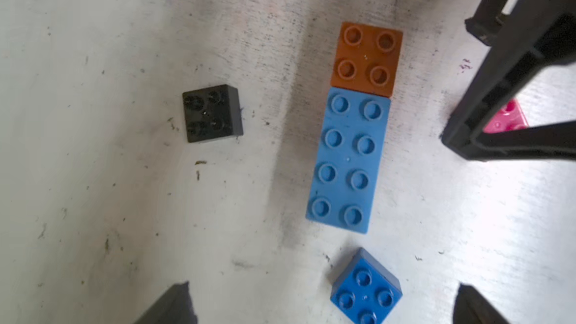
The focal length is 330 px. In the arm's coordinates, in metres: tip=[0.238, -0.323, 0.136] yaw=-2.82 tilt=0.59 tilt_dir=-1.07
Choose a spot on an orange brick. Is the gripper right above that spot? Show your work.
Orange brick: at (368, 46)
Spot straight below the gripper: (344, 220)
Gap right in the image ≈ 0.016 m
Gap up in the image ≈ 0.090 m
Image right, in the arm's axes = (cos(yaw), sin(yaw)) = (cos(-2.82), sin(-2.82)) = (-0.949, -0.316)
Image up, in the arm's axes = (-sin(yaw), cos(yaw)) = (0.316, -0.949)
Move = gap right · image right + gap up · image up = 0.016 · (-0.949, -0.316) + 0.090 · (0.316, -0.949) = (0.013, -0.090) m
Target = tip + move = (0.238, -0.323) + (0.013, -0.090) = (0.251, -0.413) m
Distance to move = √(0.013² + (-0.090)²) = 0.091 m
Lined up (within 0.02 m)? 0.091 ≥ 0.02, so no
